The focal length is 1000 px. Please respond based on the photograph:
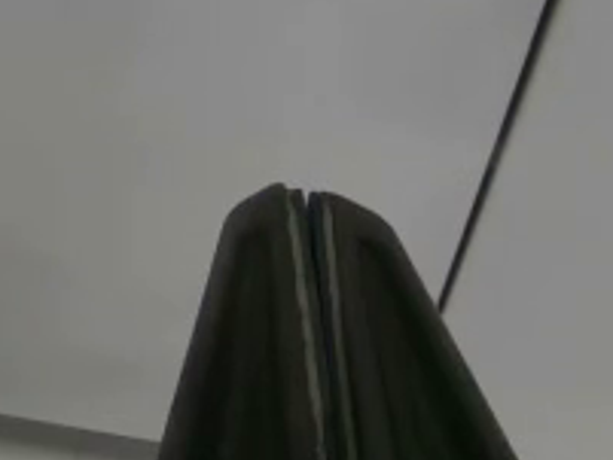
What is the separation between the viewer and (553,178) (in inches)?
14.15

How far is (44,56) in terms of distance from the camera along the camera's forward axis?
0.364 m

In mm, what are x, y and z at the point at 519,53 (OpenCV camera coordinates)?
(66, -56, 321)

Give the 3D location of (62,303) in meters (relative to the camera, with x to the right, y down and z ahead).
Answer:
(-0.124, 0.037, 0.491)

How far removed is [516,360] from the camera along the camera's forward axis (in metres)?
0.450

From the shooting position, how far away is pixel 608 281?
0.399 metres

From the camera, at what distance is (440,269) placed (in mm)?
413

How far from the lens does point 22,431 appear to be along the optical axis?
675mm

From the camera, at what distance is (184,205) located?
0.414 metres

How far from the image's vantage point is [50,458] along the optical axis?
0.666m

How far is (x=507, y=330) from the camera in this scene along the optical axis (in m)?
0.435

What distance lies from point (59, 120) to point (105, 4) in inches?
2.63

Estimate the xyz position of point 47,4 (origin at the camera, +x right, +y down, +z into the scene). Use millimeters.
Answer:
(-92, -79, 345)
